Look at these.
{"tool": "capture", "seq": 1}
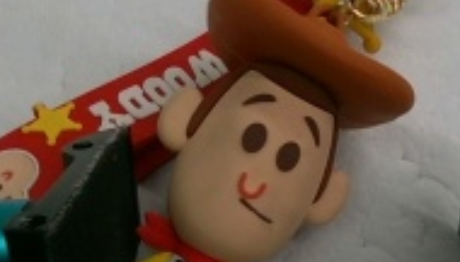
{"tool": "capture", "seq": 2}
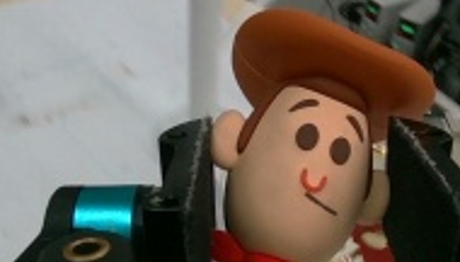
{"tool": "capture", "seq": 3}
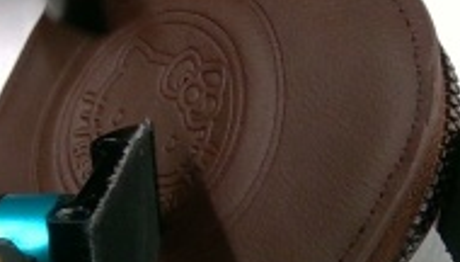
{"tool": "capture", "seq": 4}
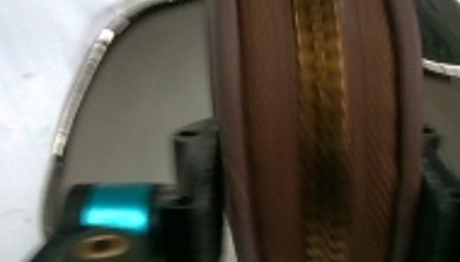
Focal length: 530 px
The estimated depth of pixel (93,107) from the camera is 0.149 meters.
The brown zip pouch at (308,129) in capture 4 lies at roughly 0.085 meters from the camera.
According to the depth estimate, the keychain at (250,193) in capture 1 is 0.078 meters from the camera.
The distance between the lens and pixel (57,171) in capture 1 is 0.095 meters.
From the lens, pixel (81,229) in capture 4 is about 0.084 meters away.
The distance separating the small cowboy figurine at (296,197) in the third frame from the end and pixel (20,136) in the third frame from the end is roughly 0.329 meters.
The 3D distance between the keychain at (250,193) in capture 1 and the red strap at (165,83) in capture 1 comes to 0.039 meters.
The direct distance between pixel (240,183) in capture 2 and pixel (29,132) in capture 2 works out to 0.319 meters.
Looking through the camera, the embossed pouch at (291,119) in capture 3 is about 0.091 meters away.
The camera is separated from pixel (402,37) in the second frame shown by 1.701 meters.
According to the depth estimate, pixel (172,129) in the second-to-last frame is 0.102 meters from the camera.
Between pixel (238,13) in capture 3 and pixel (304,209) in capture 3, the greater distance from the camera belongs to pixel (238,13) in capture 3.
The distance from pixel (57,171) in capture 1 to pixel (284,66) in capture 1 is 0.044 meters.
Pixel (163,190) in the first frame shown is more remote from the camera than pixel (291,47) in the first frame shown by 0.020 meters.
